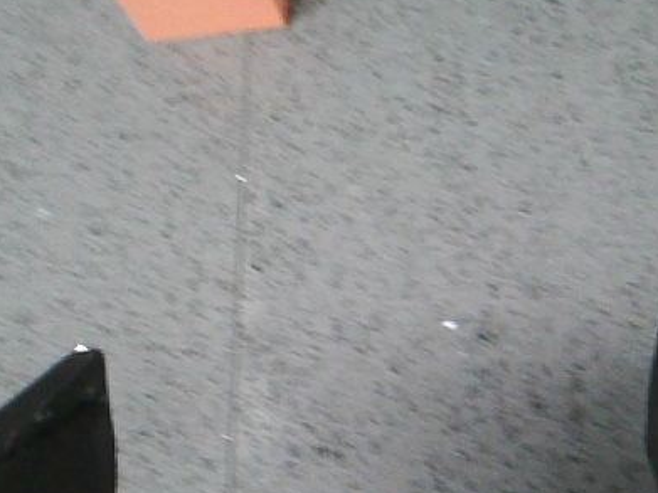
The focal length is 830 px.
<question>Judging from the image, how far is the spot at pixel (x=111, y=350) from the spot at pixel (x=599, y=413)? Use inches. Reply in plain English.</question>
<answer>Taking depth into account, the spot at pixel (x=111, y=350) and the spot at pixel (x=599, y=413) are 6.4 inches apart.</answer>
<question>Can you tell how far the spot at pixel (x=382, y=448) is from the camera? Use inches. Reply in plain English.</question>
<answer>The camera depth at the spot at pixel (x=382, y=448) is 10.4 inches.</answer>
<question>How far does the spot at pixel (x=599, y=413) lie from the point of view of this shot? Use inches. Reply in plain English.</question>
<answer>The distance from the camera to the spot at pixel (x=599, y=413) is 10.0 inches.</answer>
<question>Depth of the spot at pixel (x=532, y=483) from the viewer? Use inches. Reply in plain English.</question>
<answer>From where the picture was taken, the spot at pixel (x=532, y=483) is about 9.9 inches away.</answer>
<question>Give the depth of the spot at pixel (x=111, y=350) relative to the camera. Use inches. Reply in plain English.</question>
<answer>The distance between the lens and the spot at pixel (x=111, y=350) is 11.7 inches.</answer>
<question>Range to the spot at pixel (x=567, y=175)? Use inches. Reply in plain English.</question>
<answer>From the viewpoint of this photo, the spot at pixel (x=567, y=175) is 11.2 inches away.</answer>
